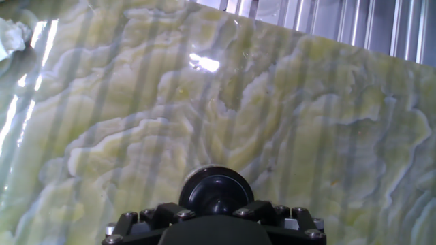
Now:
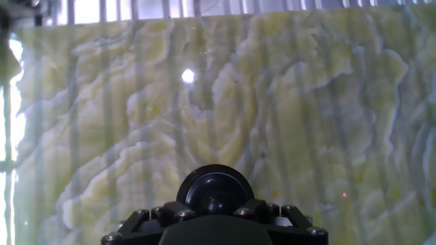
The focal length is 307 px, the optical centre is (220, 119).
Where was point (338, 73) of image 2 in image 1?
[365, 117]
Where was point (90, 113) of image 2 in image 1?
[124, 76]
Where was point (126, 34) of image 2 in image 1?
[180, 13]
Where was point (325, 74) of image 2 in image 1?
[353, 113]
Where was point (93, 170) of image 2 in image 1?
[110, 129]
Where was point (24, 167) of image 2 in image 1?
[48, 104]
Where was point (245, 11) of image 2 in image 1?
[297, 29]
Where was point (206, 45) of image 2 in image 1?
[251, 49]
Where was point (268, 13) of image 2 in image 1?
[318, 38]
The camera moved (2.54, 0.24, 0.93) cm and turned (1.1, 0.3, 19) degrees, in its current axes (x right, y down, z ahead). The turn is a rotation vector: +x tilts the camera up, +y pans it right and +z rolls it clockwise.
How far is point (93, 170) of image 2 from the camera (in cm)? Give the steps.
Same point in image 1: (110, 129)
Lens distortion: small
Corrected for the turn = (110, 129) rotated by (-1.1, -0.3, -19) degrees = (118, 171)
Parallax in x = 118 - 93 = 25 px
Pixels from centre = 118 - 220 = -102 px
Depth = (focal length * move right - pixels from centre * move ahead) / parallax = (307 * 2.54 - (-102) * 0.93) / 25 = (779.78 - (-94.86)) / 25 = 874.64 / 25 = 35.0 cm
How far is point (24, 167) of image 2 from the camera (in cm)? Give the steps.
Same point in image 1: (48, 104)
Lens distortion: small
Corrected for the turn = (48, 104) rotated by (-1.1, -0.3, -19) degrees = (51, 167)
Parallax in x = 51 - 24 = 27 px
Pixels from centre = 51 - 220 = -169 px
Depth = (focal length * move right - pixels from centre * move ahead) / parallax = (307 * 2.54 - (-169) * 0.93) / 27 = (779.78 - (-157.17)) / 27 = 936.95 / 27 = 34.7 cm
